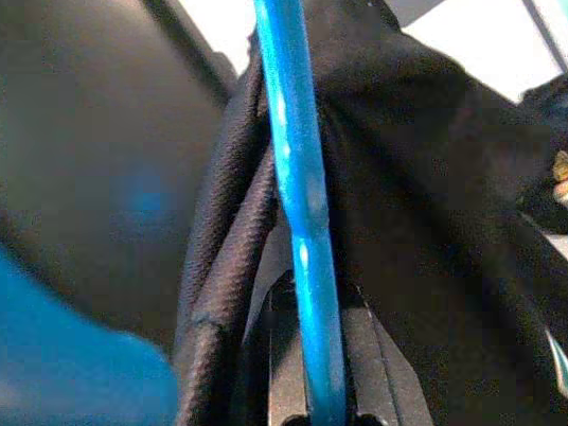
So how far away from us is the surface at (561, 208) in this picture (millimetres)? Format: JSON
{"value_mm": 890}
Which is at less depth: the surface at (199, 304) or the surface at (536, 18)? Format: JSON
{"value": "surface at (199, 304)"}
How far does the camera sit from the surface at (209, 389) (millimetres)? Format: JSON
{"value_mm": 72}
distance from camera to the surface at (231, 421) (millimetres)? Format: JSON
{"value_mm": 66}
